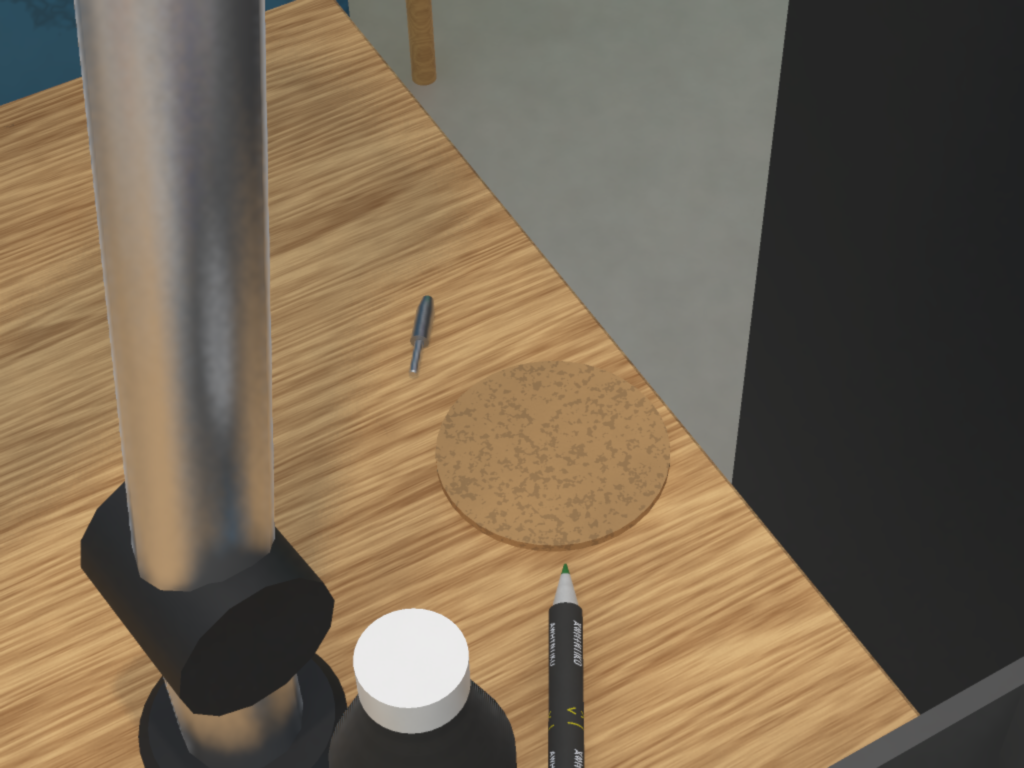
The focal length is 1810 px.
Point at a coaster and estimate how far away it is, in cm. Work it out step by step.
Position in the image: (553, 456)
Edges: (436, 456), (669, 456)
Size in pixels = 669 - 436 = 233 px
True size ≈ 9.2 cm
Depth = focal length × true size / size in pixels = 1810 × 9.2 / 233 = 71.5 cm
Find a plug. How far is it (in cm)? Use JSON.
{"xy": [421, 331], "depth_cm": 75.7}
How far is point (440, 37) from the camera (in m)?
2.091
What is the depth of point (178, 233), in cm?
42.3
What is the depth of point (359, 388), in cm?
74.8
